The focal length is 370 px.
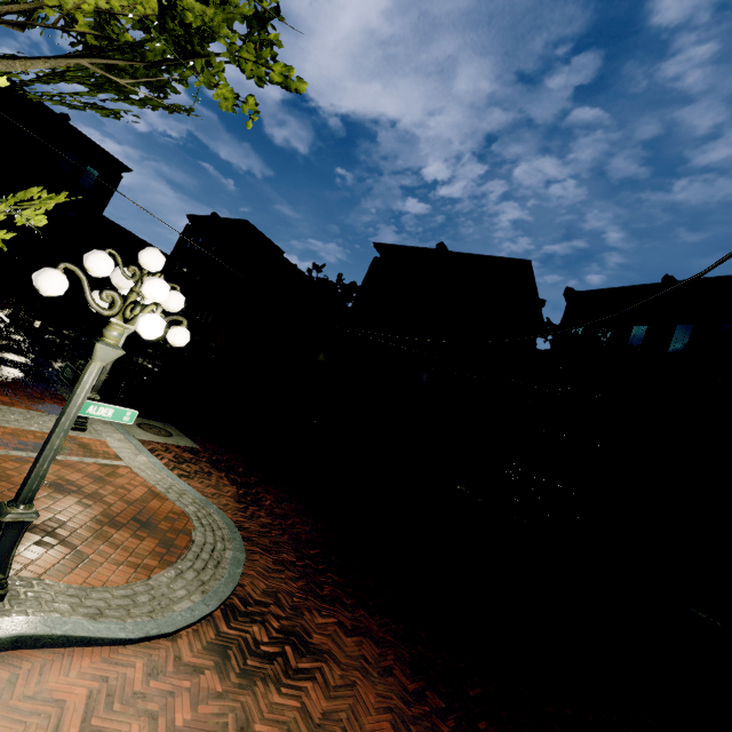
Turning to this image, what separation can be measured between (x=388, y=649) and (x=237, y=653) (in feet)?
8.31

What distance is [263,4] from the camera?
3.84m

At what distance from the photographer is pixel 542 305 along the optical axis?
2620cm

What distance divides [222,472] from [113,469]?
3.26m

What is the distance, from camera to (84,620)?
12.2ft

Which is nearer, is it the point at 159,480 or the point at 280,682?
the point at 280,682

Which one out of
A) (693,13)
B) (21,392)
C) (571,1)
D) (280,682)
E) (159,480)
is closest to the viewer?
(280,682)

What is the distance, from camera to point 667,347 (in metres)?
16.5

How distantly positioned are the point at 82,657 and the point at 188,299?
3831 centimetres

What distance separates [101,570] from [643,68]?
10816cm

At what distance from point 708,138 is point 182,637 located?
10164 cm

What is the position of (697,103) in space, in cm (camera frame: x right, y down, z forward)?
(6169, -4890, 6819)

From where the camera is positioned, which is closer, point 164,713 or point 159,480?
point 164,713

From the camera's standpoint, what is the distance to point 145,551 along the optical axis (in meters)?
5.37

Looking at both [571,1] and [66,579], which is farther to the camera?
[571,1]

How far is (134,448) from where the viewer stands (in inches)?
342

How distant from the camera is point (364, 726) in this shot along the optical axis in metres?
4.10

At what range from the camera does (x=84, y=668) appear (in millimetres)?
3369

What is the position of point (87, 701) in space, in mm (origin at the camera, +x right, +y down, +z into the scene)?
(-2370, 2857, 3115)

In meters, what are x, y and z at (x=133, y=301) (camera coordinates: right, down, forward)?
(-2.33, -0.65, 3.67)

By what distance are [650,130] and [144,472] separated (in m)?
103

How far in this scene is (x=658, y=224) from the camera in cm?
7400

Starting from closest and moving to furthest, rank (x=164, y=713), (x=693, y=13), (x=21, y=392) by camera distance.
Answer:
(x=164, y=713), (x=21, y=392), (x=693, y=13)
